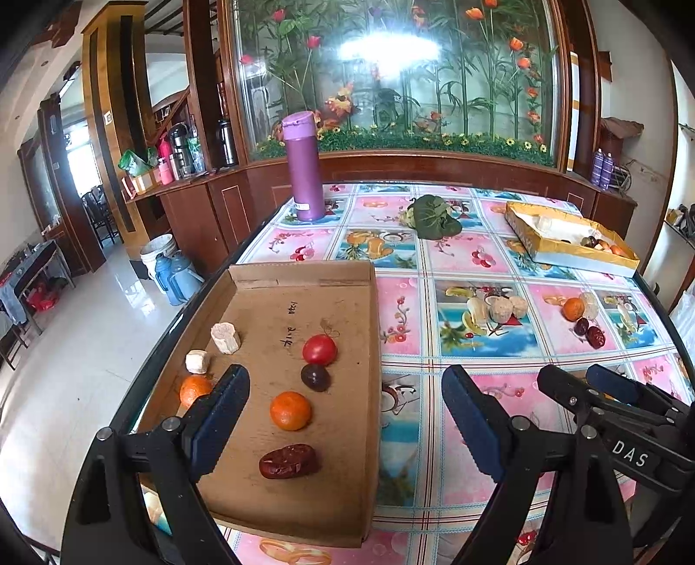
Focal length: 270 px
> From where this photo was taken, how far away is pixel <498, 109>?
It's 38.9 in away.
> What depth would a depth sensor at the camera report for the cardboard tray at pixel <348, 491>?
Maybe 6.3 in.
